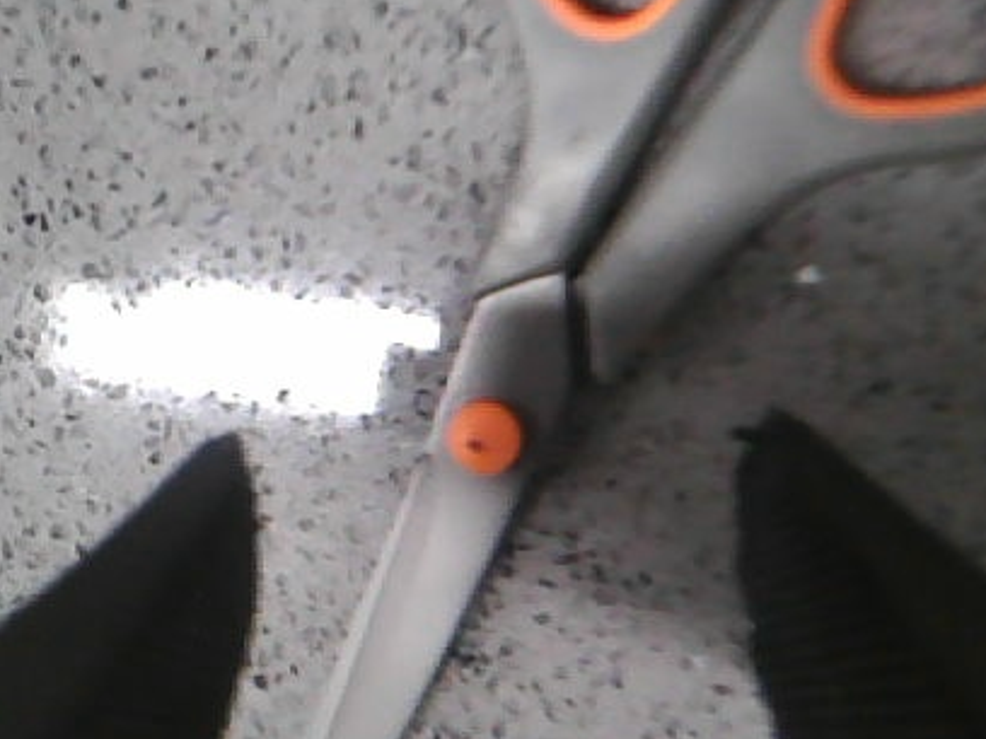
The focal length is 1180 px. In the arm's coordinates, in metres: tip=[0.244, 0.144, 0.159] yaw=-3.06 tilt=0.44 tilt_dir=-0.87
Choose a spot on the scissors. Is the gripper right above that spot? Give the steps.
Scissors: at (615, 228)
Going straight down, the gripper lands at: (606, 419)
Error right in the picture ≈ 0.003 m
Error up in the picture ≈ 0.027 m
Picture right, in the arm's axes = (cos(yaw), sin(yaw)) = (cos(-3.06), sin(-3.06)) = (-0.997, -0.082)
Picture up, in the arm's axes = (-sin(yaw), cos(yaw)) = (0.082, -0.997)
Move = error right × picture right + error up × picture up = 0.003 × (-0.997, -0.082) + 0.027 × (0.082, -0.997) = (-0.001, -0.027) m
Target = tip + move = (0.244, 0.144) + (-0.001, -0.027) = (0.243, 0.117) m
Distance to move = √((-0.001)² + (-0.027)²) = 0.027 m
Lined up (within 0.02 m)? 0.027 ≥ 0.02, so no
